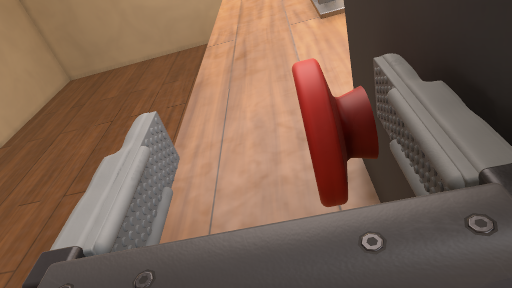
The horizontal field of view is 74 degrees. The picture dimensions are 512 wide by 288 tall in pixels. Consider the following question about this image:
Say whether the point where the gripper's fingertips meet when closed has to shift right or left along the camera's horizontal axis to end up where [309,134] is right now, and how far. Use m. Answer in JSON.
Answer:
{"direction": "right", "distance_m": 0.020}

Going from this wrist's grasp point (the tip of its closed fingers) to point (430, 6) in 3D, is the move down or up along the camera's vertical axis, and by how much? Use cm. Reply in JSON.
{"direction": "up", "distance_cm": 3.8}

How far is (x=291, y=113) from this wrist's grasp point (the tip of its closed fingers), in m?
0.363

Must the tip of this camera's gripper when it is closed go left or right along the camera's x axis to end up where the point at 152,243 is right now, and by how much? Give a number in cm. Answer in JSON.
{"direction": "left", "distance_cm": 4.1}

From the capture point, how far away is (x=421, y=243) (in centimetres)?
5.7

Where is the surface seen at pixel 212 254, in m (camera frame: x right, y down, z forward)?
(-0.008, 0.022, 0.066)

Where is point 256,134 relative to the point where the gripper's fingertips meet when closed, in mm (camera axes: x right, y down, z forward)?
(-4, 0, 337)

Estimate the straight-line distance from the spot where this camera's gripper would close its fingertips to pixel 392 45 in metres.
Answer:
0.086

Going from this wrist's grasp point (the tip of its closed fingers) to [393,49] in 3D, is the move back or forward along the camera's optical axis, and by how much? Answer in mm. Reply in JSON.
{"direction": "forward", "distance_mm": 33}

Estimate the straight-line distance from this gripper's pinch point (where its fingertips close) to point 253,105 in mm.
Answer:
413

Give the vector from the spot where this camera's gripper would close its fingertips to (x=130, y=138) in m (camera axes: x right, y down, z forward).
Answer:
(-0.055, 0.012, -0.017)

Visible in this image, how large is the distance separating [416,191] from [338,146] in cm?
5.0

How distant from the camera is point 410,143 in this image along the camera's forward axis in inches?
4.39

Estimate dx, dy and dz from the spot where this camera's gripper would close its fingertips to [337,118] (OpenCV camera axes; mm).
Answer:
(35, 2, 12)

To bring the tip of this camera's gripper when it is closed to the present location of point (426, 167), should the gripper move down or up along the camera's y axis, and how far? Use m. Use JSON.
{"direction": "down", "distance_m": 0.021}

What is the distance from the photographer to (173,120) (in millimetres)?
2173

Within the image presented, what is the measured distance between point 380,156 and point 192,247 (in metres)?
0.244

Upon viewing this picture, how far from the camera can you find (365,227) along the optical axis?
2.44 inches

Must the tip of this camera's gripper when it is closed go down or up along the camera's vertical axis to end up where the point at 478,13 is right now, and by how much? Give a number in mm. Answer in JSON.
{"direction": "up", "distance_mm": 24}

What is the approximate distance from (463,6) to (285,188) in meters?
0.296
